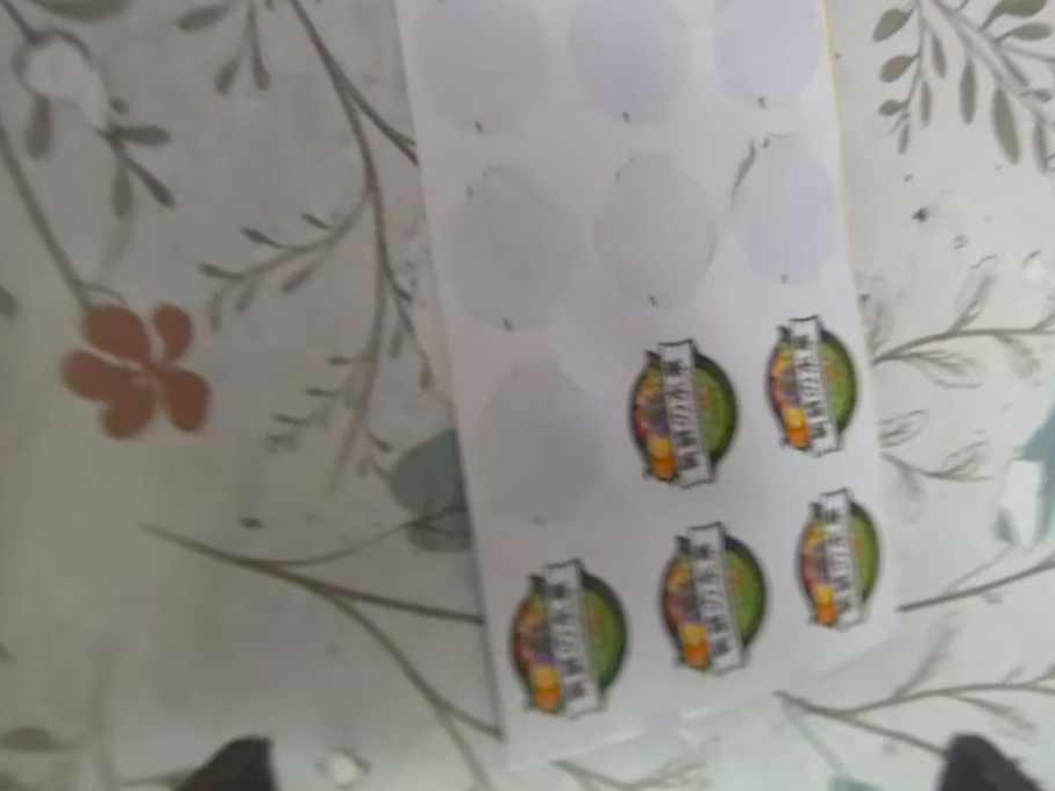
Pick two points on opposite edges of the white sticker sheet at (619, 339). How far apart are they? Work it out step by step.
Physical span ≈ 7.2 cm
Edge pixels: (445, 363), (856, 308)
Apparent span = √((856 - 445)² + (363 - 308)²) = 415 px
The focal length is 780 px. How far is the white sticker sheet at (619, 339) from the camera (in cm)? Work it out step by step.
Distance = focal length × physical span / apparent span = 780 × 7.2 / 415 = 13.5 cm
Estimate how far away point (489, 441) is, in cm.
12.2
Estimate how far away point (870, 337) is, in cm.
14.1
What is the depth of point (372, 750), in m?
0.116
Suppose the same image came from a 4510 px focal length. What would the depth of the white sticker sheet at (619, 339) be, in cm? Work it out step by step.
Distance = focal length × physical span / apparent span = 4510 × 7.2 / 415 = 78.2 cm
